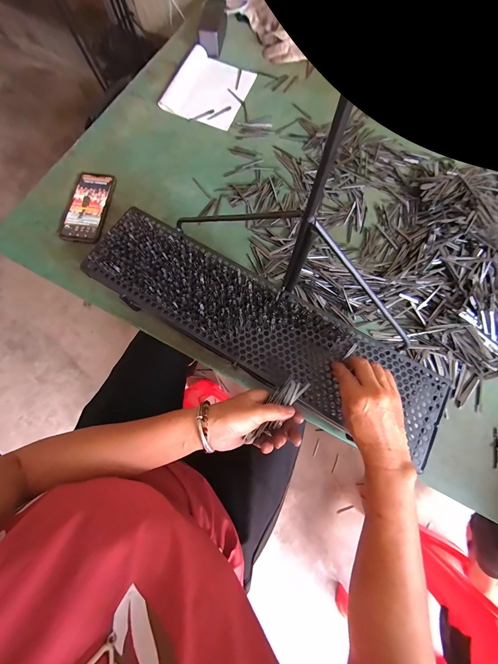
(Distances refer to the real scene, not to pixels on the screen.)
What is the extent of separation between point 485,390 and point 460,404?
55mm

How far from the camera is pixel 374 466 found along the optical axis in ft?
0.925

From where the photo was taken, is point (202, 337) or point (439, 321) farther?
point (439, 321)

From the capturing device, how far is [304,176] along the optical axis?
53.8 centimetres

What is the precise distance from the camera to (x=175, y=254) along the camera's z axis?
402mm

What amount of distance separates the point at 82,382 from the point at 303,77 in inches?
49.98

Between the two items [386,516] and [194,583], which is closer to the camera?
[194,583]

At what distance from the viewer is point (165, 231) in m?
0.421

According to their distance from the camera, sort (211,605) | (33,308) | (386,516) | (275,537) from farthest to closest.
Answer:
(33,308)
(275,537)
(386,516)
(211,605)

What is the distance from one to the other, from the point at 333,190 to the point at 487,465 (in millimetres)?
585

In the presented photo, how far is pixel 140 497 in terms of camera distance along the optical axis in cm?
24.5

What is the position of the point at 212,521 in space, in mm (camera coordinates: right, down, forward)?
(-51, 266, 347)

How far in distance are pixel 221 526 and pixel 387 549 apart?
0.699ft

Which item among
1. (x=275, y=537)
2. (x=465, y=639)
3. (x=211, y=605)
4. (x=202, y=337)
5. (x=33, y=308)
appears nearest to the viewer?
(x=211, y=605)

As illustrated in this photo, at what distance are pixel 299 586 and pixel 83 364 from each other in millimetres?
1123

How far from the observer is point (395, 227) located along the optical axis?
1.695ft

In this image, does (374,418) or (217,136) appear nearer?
(374,418)

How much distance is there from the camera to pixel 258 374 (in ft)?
1.222

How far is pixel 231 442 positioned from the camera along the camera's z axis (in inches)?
12.01

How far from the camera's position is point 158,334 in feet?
1.469

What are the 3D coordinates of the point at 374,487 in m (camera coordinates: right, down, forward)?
(0.141, 0.176, 0.278)

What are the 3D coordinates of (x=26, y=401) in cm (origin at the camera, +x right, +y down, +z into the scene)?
(-93.6, 29.2, 103.5)

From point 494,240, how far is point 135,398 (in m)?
0.806
